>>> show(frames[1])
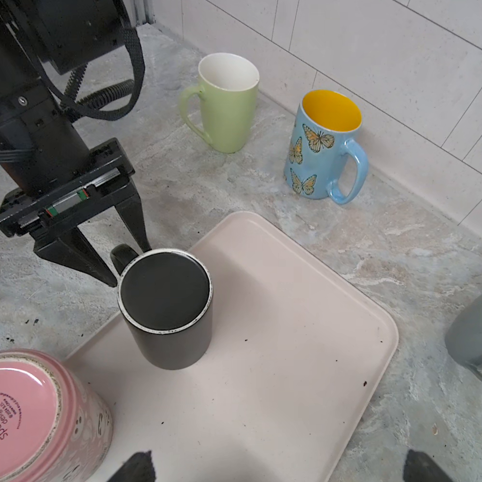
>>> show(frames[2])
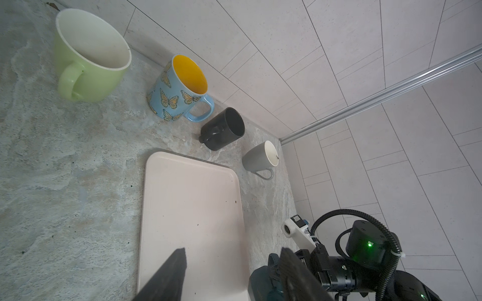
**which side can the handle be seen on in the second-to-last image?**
Right

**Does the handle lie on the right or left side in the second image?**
Left

